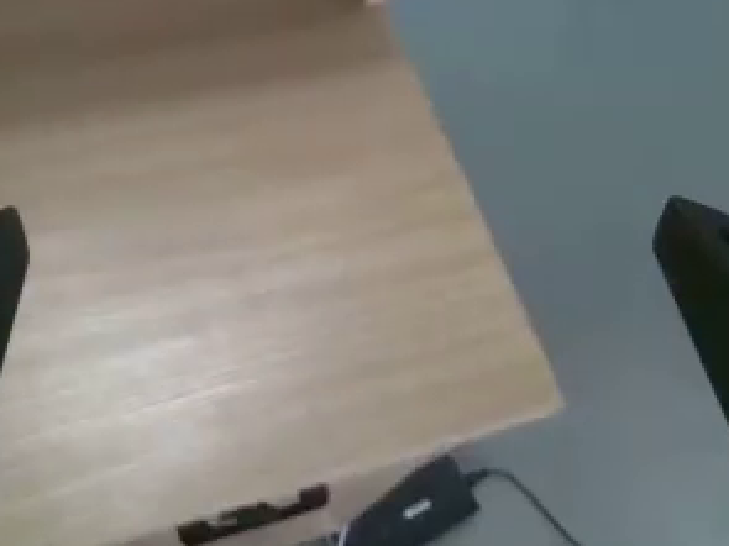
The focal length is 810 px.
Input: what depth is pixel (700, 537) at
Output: It's about 139 centimeters away.
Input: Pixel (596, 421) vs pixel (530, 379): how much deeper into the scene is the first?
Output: Around 90 centimeters deeper.
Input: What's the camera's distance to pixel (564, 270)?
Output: Pixel (564, 270) sits about 154 centimeters away.
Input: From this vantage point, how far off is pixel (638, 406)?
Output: 146 centimeters or so.
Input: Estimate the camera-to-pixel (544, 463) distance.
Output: About 137 centimeters.
